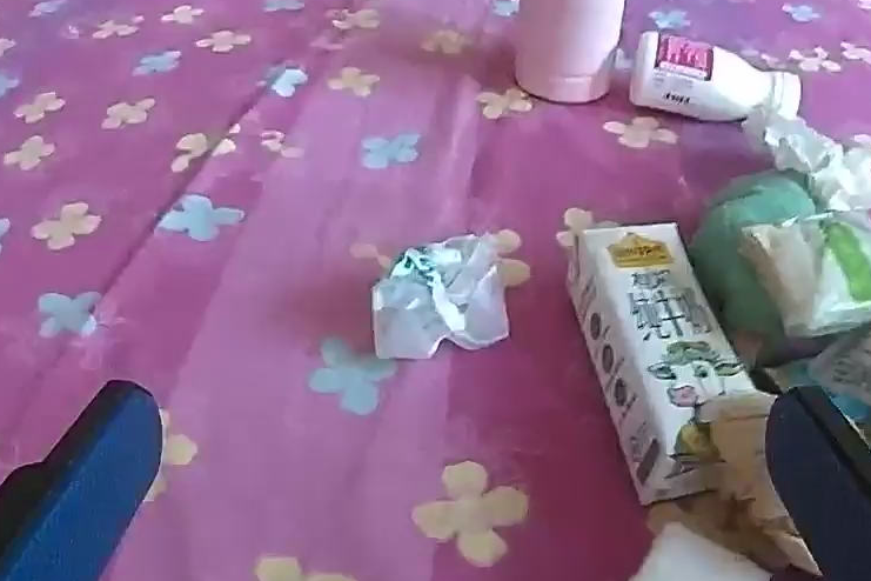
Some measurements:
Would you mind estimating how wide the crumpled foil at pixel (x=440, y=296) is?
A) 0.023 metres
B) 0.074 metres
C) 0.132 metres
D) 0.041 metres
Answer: D) 0.041 metres
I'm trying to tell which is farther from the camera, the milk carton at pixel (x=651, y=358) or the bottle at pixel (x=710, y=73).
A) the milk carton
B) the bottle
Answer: B) the bottle
